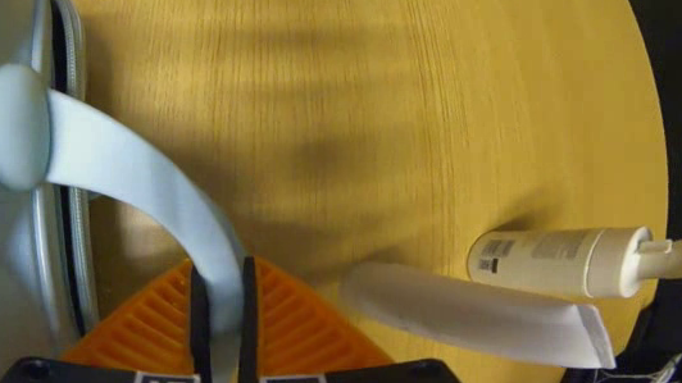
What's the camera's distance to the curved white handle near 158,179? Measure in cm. 11.7 cm.
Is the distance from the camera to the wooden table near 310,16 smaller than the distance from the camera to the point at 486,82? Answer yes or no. Yes.
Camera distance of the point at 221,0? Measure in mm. 225 mm.
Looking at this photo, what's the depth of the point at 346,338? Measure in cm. 10.6 cm.
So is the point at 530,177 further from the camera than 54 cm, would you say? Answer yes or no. No.
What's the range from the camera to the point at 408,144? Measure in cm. 27.7 cm.
